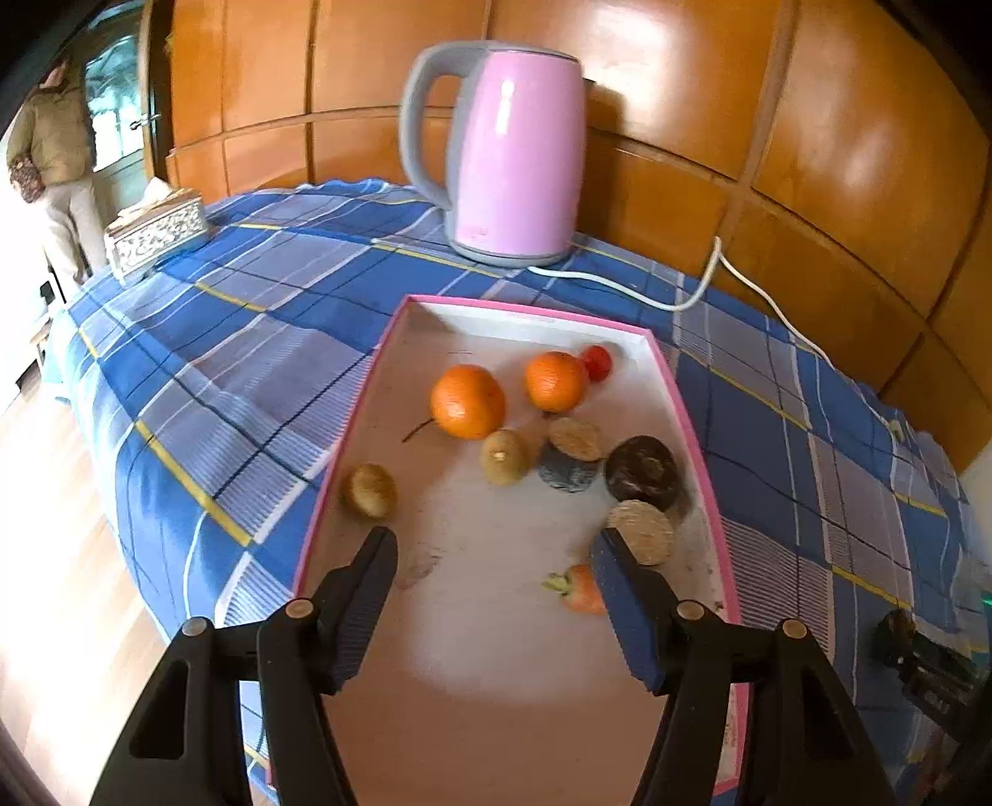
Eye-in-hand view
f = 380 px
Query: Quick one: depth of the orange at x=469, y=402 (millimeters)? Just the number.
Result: 192
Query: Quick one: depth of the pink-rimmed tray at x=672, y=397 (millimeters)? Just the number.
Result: 225
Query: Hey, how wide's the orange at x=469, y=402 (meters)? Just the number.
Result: 0.040
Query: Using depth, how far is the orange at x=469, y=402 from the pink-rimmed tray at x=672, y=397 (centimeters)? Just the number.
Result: 13.1
